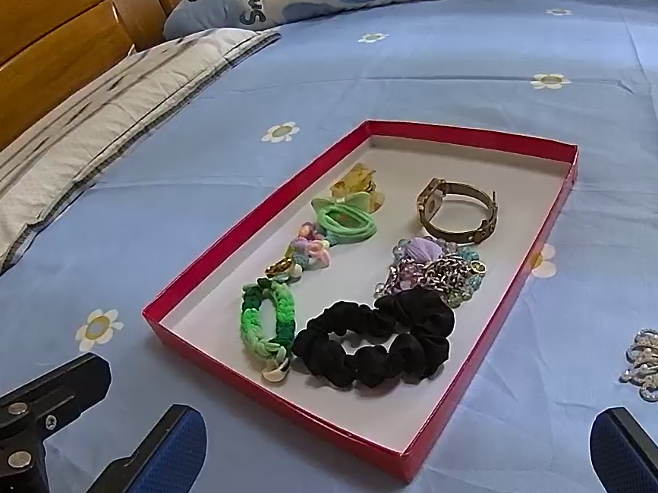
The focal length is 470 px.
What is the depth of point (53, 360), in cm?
30.2
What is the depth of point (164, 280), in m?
0.352
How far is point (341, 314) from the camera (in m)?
0.266
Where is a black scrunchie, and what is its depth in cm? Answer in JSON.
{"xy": [420, 317], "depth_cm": 25.2}
